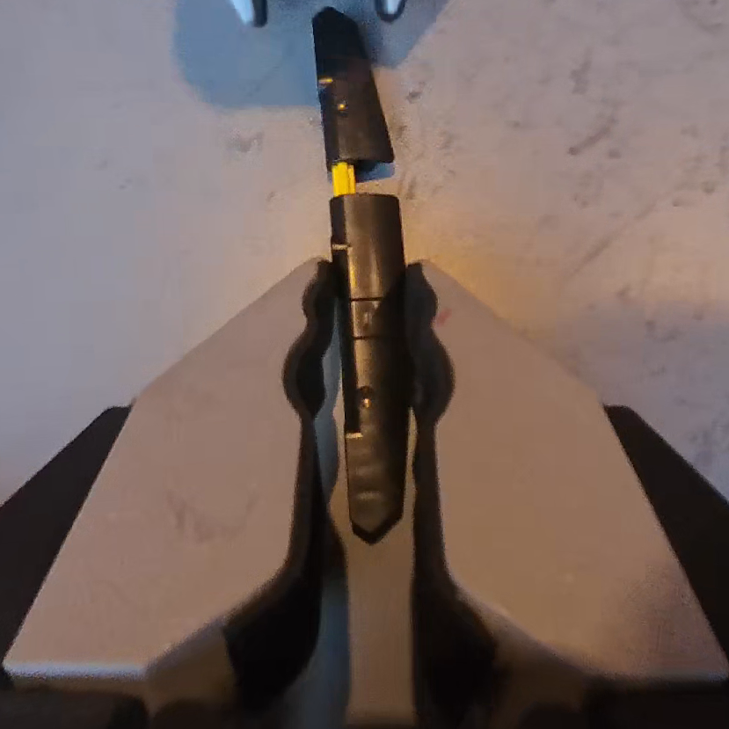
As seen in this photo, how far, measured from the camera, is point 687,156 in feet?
0.52

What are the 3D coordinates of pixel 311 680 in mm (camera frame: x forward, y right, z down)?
(139, -10, 60)

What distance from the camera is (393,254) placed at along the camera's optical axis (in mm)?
149

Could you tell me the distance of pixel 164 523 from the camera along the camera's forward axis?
0.08 m

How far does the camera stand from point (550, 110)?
0.16 meters

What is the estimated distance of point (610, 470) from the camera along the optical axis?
86 mm

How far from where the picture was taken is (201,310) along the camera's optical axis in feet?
0.51

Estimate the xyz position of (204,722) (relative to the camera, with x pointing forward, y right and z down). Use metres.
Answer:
(0.061, -0.013, 0.030)

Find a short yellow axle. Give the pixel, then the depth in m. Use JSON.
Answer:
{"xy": [341, 174], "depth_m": 0.152}

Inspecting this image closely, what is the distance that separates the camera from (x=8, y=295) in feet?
0.51

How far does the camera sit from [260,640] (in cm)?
7.1

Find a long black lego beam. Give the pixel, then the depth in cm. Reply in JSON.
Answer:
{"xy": [374, 370], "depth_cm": 14.3}
